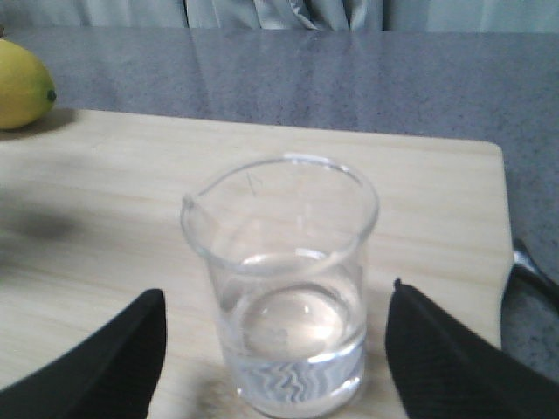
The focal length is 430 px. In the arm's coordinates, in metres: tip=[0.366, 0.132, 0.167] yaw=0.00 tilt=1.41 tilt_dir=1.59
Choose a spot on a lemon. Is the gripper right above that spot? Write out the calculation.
Lemon: pixel (28, 95)
Going straight down, the gripper lands at: (290, 354)
Error right in the image: about -0.168 m
Error up in the image: about 0.208 m
Image right, in the arm's axes = (cos(yaw), sin(yaw)) = (cos(0.00), sin(0.00)) = (1.000, 0.000)
Image up, in the arm's axes = (-sin(yaw), cos(yaw)) = (0.000, 1.000)
Move = error right * image right + error up * image up = -0.168 * (1.000, 0.000) + 0.208 * (0.000, 1.000) = (-0.168, 0.208) m
New position = tip + move = (0.366, 0.132) + (-0.168, 0.208) = (0.198, 0.340) m
Length of the move = sqrt((-0.168)^2 + 0.208^2) = 0.267 m
Lined up (within 0.02 m)? 0.267 >= 0.02, so no
